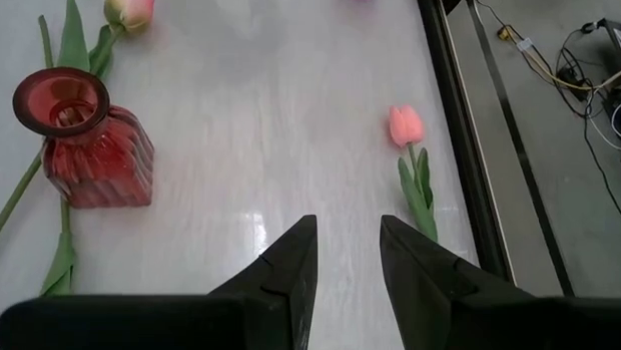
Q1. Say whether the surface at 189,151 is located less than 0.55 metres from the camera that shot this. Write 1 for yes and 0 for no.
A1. 1

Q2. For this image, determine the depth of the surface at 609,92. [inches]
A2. About 89.6 inches

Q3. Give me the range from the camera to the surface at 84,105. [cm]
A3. About 17.0 centimetres

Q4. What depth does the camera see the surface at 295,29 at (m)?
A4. About 0.362 metres

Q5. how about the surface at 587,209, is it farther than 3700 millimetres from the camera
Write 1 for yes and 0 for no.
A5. 0

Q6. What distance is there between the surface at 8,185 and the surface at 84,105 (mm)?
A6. About 118 millimetres

